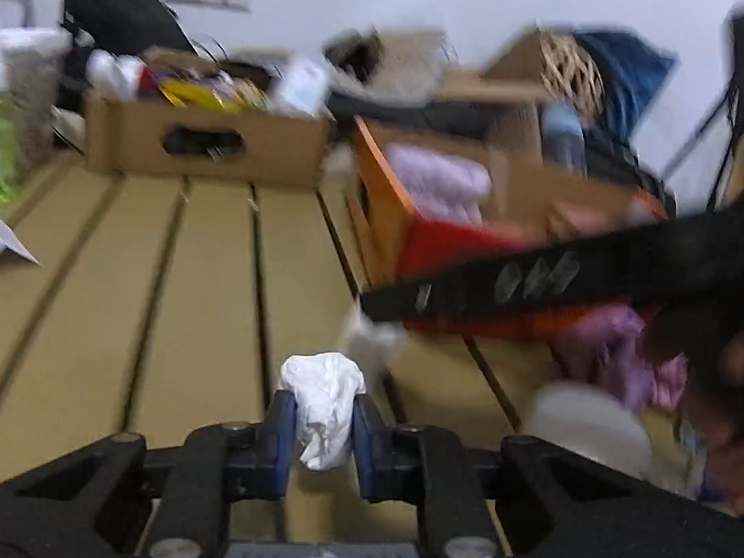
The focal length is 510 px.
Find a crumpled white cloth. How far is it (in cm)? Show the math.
Location: (323, 396)
Opposite edges: (314, 355), (344, 463)
Size in the image = √((344 − 314)² + (463 − 355)²) = 112 px
Physical size ≈ 3.5 cm
Distance from the camera = focal length × physical size ÷ size in the image = 510 × 3.5 ÷ 112 = 15.9 cm
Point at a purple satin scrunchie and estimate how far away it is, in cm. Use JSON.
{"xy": [631, 363], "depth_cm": 22.4}
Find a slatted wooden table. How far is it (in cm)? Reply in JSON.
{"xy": [91, 342], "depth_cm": 21.7}
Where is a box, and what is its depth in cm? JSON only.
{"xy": [428, 235], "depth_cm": 24.0}
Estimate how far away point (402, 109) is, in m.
0.53
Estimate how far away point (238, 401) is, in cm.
20.5
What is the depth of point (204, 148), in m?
0.41
